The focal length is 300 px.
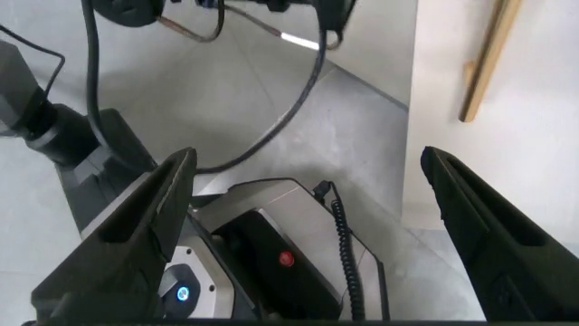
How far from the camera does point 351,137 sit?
895 millimetres

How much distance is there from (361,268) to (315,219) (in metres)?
0.121

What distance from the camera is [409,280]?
2.287 ft

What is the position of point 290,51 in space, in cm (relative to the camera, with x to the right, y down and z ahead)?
(0.6, -30.8, 82.2)

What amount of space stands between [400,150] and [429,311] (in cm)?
39.9

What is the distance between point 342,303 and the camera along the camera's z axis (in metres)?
0.484

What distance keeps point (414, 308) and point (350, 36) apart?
0.627 meters

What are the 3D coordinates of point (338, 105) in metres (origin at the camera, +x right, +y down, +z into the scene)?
(0.159, -0.183, 0.949)

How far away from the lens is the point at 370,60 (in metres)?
0.667

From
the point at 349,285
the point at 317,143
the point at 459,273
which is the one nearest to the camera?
the point at 349,285

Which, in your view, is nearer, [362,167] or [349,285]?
[349,285]

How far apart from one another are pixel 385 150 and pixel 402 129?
7.8cm

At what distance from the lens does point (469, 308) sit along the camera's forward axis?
631mm

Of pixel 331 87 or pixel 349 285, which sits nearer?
pixel 349 285

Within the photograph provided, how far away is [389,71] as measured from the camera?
643 mm

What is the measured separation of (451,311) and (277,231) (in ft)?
1.392

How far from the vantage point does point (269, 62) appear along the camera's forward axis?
80.6 centimetres

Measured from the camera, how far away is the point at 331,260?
52.2 centimetres

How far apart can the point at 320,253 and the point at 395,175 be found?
38.1 centimetres

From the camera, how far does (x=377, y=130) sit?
0.869m

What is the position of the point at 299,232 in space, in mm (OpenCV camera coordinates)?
(21, 130, 564)

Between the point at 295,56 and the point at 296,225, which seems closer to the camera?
the point at 296,225

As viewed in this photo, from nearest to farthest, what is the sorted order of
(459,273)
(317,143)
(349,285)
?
1. (349,285)
2. (459,273)
3. (317,143)
